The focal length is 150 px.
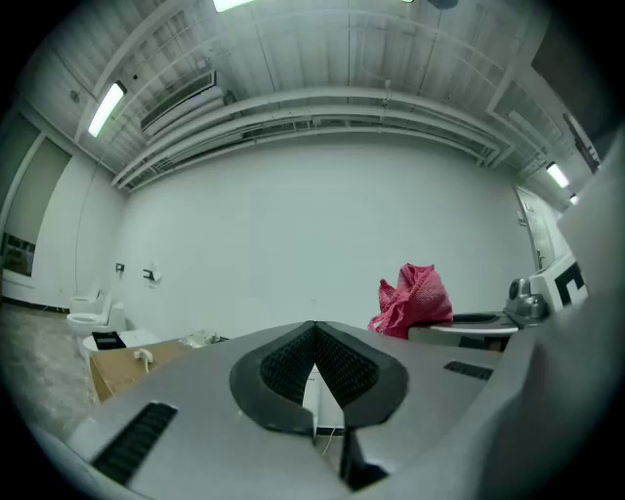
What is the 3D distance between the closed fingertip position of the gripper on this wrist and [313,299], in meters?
0.870

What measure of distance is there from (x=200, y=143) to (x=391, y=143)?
2201 millimetres

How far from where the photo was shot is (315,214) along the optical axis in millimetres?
1104

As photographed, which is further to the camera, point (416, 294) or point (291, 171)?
point (291, 171)

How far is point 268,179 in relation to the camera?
126.2 centimetres

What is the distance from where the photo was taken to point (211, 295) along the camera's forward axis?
101.2 centimetres

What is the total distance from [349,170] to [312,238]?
71.3cm

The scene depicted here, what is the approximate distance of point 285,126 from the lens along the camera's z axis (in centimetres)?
129.2

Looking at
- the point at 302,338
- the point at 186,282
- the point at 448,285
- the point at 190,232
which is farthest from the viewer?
the point at 190,232

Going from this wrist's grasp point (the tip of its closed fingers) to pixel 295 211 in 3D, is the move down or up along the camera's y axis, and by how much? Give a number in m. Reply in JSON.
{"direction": "up", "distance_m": 0.347}

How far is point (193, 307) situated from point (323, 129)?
2.012 m

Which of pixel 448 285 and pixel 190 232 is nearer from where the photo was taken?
pixel 448 285

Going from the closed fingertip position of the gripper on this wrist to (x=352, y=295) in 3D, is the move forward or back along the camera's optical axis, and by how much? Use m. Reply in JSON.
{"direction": "forward", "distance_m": 0.806}

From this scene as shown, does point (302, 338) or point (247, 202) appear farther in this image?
point (247, 202)

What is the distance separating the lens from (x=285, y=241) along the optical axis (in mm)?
1067

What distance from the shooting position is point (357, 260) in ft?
3.202

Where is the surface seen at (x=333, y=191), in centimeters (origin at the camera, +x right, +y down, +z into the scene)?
(16.3, -46.3, 114.6)

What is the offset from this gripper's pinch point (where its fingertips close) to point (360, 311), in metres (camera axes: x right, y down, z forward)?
(0.296, 0.347, 0.771)

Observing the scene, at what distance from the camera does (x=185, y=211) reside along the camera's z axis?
130.3 centimetres

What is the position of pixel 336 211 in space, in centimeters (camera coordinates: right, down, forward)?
(17.5, -28.5, 109.3)

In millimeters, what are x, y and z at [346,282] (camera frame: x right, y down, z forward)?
(216, 224, 943)

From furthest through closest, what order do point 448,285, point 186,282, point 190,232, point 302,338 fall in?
point 190,232 → point 186,282 → point 448,285 → point 302,338

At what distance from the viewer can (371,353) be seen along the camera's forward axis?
6.0cm

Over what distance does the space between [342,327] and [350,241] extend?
0.953 metres

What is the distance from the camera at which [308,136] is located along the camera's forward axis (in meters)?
1.393

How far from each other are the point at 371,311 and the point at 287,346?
3.130 ft

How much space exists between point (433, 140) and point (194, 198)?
2724 millimetres
